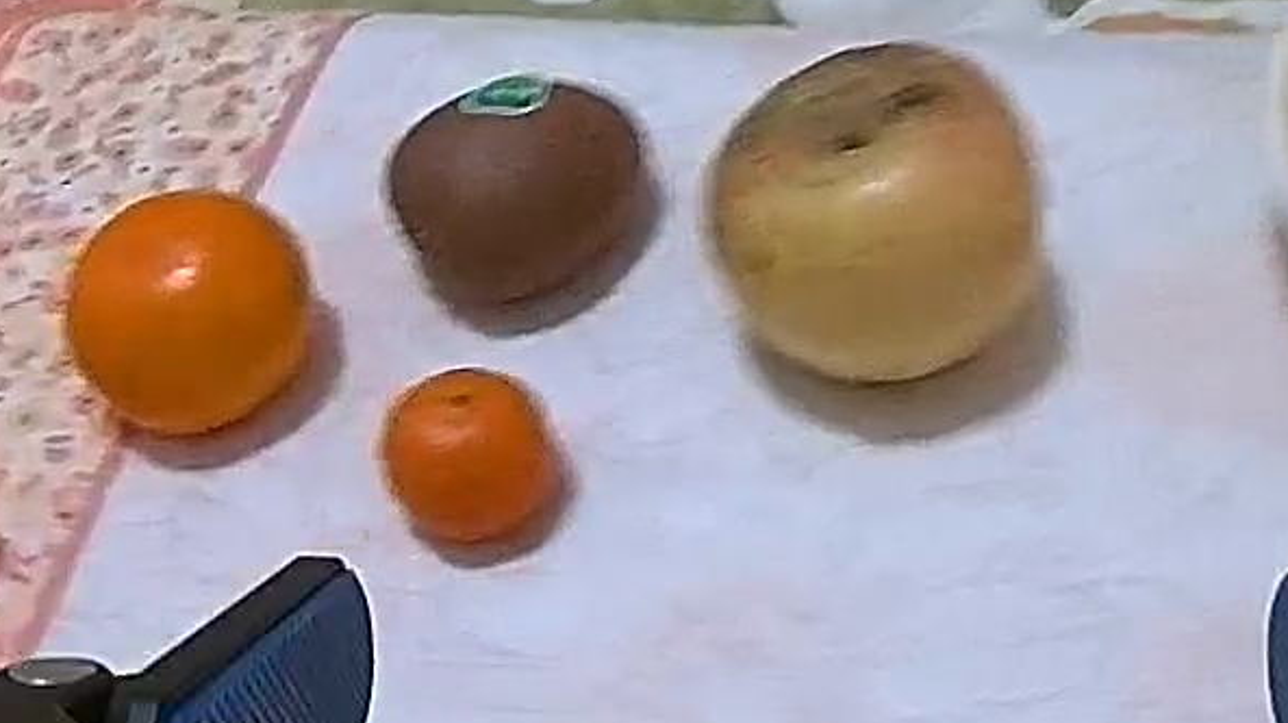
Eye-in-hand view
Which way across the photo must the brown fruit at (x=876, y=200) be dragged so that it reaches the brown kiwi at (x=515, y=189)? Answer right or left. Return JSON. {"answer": "left"}
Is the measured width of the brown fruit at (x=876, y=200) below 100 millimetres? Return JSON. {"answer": true}
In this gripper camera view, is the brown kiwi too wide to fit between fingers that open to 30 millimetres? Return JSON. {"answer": true}
